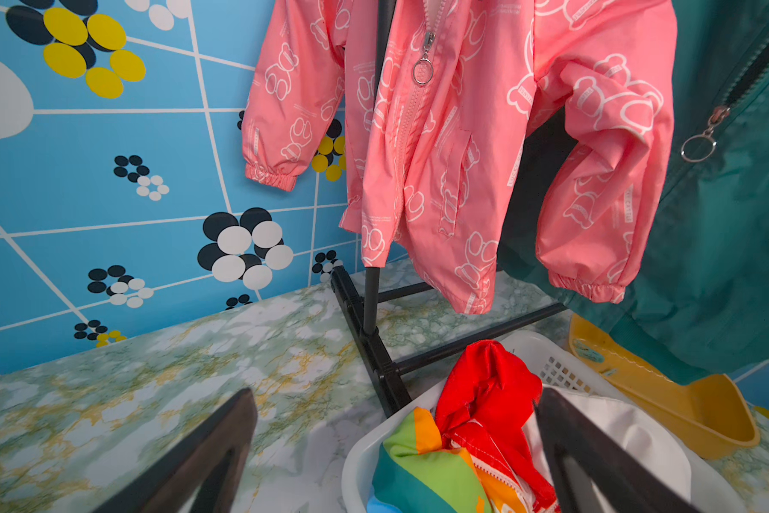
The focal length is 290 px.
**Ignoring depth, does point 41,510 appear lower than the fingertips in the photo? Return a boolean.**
True

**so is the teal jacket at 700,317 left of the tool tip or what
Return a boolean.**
False

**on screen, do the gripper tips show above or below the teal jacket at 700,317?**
Below

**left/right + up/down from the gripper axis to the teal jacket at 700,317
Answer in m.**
Right 0.308 m and down 0.105 m

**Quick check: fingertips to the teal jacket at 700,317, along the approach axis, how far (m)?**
0.159 m

